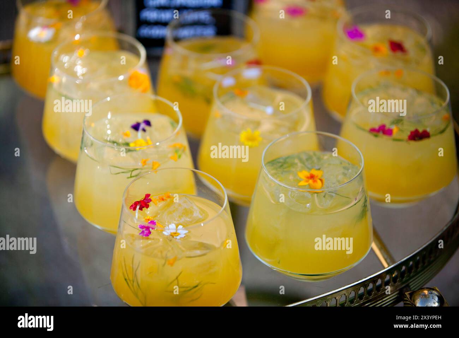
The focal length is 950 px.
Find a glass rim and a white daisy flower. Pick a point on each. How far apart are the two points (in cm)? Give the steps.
Glass rim: at (194, 171), depth ≈ 69.5 cm
White daisy flower: at (41, 34), depth ≈ 88.1 cm
Offset across the image ≈ 19.6 cm
Depth offset = 88.1 − 69.5 = 18.6 cm
Distance = √(offset across the image² + depth offset²) = √(19.6² + 18.6²) = 27.0 cm
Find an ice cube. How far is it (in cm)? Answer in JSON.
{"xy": [180, 212], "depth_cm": 67.5}
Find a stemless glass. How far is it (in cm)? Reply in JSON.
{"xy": [310, 207], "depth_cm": 67.7}
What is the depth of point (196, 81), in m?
0.862
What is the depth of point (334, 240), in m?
0.688
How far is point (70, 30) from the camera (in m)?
0.886
